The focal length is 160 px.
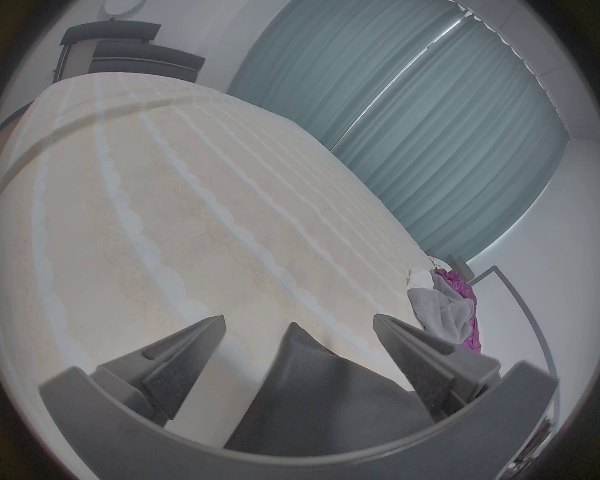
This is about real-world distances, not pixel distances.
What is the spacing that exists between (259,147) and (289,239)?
238mm

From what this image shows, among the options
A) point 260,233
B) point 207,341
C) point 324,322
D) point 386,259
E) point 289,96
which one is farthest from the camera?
point 289,96

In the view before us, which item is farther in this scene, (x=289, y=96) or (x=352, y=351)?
(x=289, y=96)

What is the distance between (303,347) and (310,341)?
0.034 feet

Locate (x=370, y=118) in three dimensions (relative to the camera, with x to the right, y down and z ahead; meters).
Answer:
(0.593, -1.008, 1.085)

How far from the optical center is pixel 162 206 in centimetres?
11.0

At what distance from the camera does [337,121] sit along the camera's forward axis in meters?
1.207

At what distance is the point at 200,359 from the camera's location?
6.3cm

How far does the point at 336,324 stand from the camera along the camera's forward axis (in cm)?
14.8

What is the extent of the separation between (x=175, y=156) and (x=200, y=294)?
167 millimetres

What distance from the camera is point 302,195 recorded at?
10.94 inches

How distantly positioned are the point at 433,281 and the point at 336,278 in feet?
1.342

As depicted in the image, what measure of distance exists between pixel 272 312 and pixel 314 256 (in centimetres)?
9.1

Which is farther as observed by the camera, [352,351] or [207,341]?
[352,351]

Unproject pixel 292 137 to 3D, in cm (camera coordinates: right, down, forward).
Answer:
(-3.0, -42.0, 59.3)

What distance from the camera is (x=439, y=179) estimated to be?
1.037 meters

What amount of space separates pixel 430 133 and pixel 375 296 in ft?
4.927

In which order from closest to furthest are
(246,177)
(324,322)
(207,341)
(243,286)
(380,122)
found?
(207,341), (243,286), (324,322), (246,177), (380,122)

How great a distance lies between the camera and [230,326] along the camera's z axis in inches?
3.72

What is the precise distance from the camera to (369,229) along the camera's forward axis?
411 mm

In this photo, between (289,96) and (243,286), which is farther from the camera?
(289,96)

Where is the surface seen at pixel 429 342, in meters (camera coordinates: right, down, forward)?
(0.054, 0.043, 0.049)

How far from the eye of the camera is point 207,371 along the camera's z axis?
69 mm
